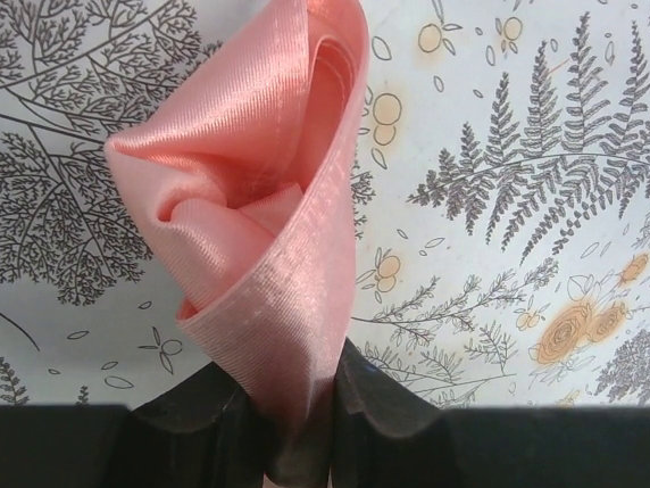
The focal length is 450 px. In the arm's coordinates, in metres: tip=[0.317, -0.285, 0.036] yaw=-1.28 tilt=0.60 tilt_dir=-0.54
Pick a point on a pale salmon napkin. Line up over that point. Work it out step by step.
Pale salmon napkin: pixel (232, 179)
Spot straight below the gripper: (277, 309)
Gap right in the image ~ -0.026 m
Gap up in the image ~ 0.060 m
Image right, in the arm's axes = (cos(yaw), sin(yaw)) = (cos(-1.28), sin(-1.28)) = (0.287, -0.958)
Image up, in the arm's axes = (-sin(yaw), cos(yaw)) = (0.958, 0.287)
Move = gap right * image right + gap up * image up = -0.026 * (0.287, -0.958) + 0.060 * (0.958, 0.287) = (0.050, 0.042) m
Target = tip + move = (0.317, -0.285) + (0.050, 0.042) = (0.367, -0.243) m
Distance to move = sqrt(0.050**2 + 0.042**2) = 0.065 m
Lined up to begin with (within 0.02 m)? 0.065 >= 0.02, so no
